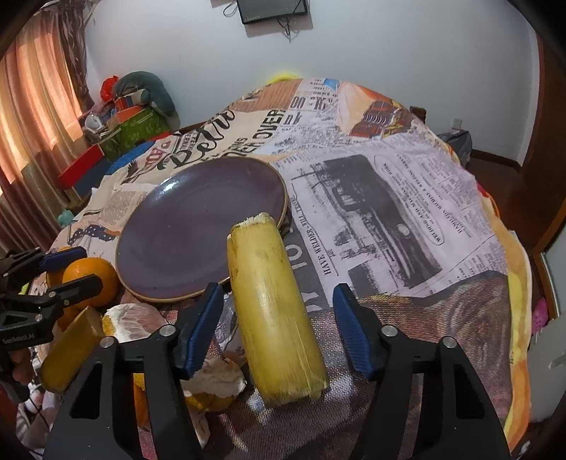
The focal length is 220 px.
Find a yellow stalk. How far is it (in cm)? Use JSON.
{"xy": [274, 311], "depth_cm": 10.1}
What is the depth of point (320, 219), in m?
0.186
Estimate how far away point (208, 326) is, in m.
0.088
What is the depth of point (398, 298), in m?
0.131
